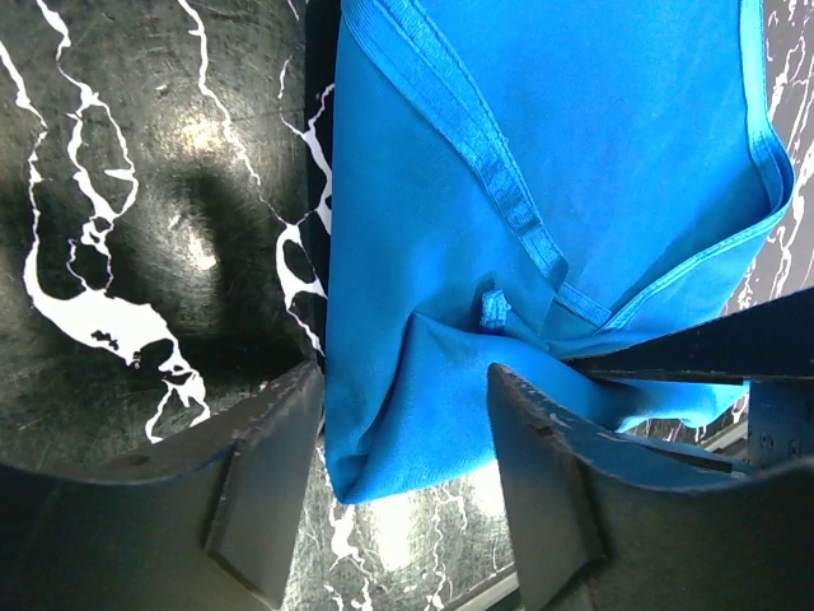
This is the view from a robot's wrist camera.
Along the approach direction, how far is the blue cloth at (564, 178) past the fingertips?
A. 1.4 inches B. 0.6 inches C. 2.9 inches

C.

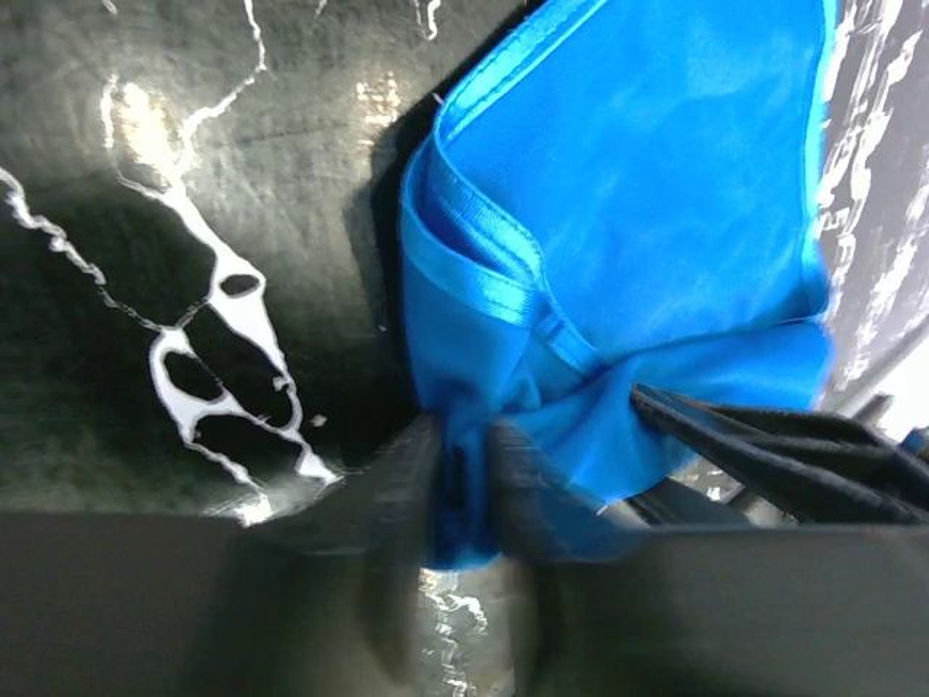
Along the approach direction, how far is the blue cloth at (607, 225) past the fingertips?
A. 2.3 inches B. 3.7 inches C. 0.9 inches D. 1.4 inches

A.

